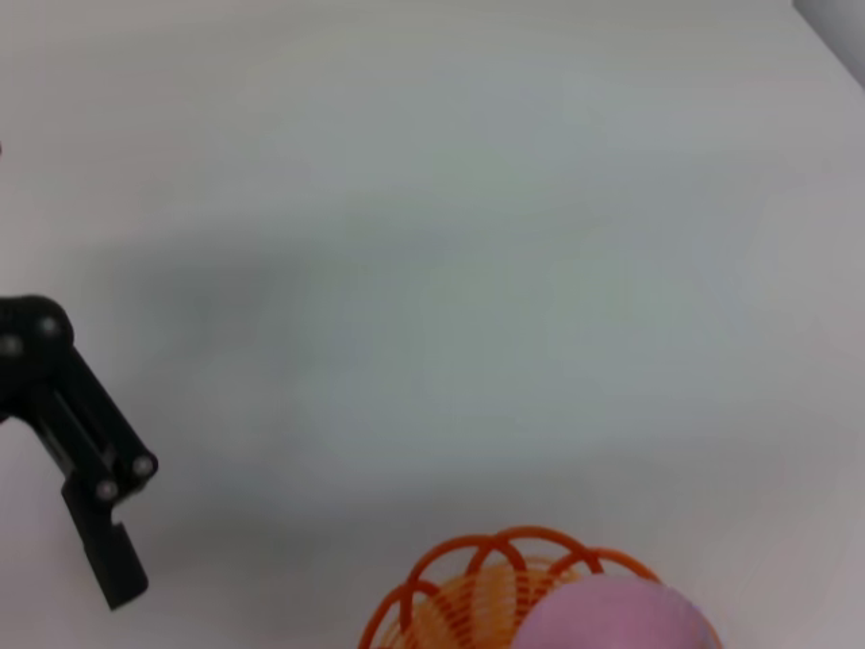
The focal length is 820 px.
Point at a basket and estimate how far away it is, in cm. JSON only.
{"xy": [476, 609], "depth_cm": 26.5}
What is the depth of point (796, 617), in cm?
28.7
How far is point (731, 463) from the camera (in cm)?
32.1
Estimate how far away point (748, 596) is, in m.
0.291
